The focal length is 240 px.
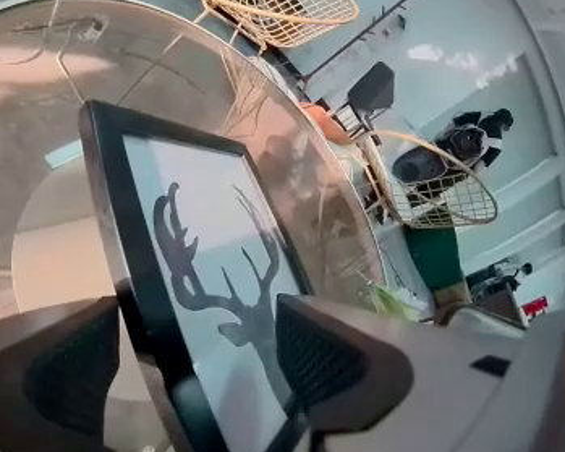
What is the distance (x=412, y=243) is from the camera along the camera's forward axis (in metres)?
3.161

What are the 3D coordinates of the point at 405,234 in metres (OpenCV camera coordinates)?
(1.614, 0.141, 3.315)

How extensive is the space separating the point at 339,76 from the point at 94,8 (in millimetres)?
2703

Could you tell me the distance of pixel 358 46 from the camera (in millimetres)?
2132

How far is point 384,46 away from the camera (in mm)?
2152

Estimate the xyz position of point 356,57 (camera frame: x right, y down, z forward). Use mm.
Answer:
(874, -1647, 2220)

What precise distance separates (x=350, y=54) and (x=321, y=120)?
177.2 centimetres

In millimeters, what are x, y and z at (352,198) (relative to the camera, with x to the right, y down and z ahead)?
(133, -50, 484)

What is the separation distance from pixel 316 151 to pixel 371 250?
0.208 m

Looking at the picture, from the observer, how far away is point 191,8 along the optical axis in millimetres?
1354

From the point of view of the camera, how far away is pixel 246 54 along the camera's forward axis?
1.742 meters

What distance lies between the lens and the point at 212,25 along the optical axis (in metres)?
1.538

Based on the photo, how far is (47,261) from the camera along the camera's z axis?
0.693 ft

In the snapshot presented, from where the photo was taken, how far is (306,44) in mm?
2343

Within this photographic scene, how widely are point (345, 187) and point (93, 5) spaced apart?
494mm

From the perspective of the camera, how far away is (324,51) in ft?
7.765
